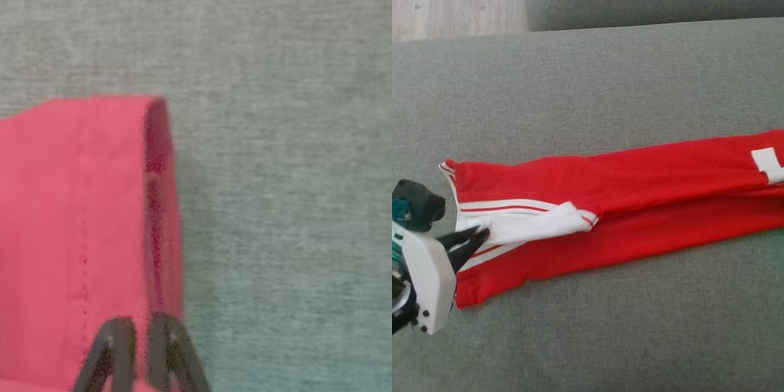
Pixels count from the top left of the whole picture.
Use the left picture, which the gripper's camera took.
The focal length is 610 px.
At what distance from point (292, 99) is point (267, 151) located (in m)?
0.015

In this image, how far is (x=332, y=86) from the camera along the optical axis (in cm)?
15.0

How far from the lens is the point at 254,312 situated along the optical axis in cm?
12.9

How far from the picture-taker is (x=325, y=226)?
0.136 m

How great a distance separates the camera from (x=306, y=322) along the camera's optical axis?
5.05 inches

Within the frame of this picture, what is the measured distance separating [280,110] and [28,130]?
5.8 cm

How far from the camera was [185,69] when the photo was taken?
0.155m

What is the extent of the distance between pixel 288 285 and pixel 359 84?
0.052m

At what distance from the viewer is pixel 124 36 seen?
0.527ft

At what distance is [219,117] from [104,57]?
3.4cm

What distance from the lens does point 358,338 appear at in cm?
12.7

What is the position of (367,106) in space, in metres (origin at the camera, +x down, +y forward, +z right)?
(-0.020, 0.148, 0.039)

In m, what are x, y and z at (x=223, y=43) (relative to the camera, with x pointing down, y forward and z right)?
(-0.037, 0.158, 0.006)

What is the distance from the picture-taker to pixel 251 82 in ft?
0.499

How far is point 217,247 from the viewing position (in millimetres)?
135

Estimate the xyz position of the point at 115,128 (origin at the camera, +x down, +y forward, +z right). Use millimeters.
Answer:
(-14, 126, -16)

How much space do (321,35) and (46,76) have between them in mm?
68
